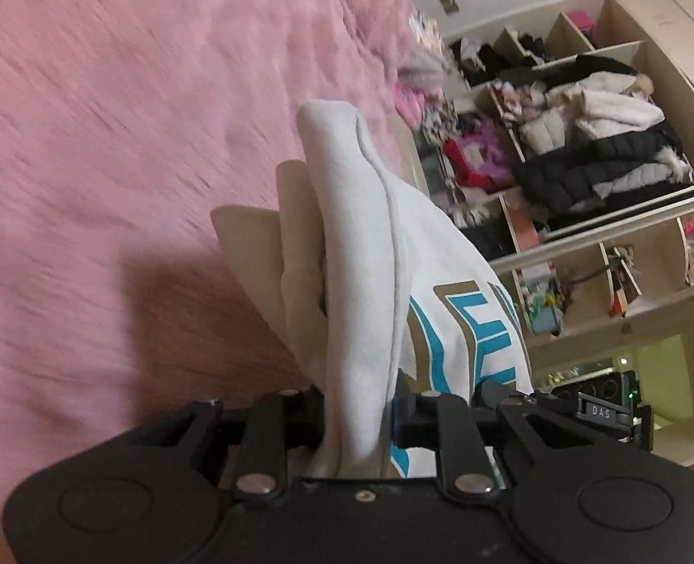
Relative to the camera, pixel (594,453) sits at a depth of 6.1 centimeters.
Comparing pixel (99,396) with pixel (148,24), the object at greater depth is pixel (148,24).
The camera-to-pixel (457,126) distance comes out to 206.8 centimeters.
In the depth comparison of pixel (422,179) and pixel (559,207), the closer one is pixel (422,179).
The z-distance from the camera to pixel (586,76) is 171.4 centimeters.
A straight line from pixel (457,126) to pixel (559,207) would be 83.6 centimeters long.
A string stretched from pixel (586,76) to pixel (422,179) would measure 168.1 centimeters.
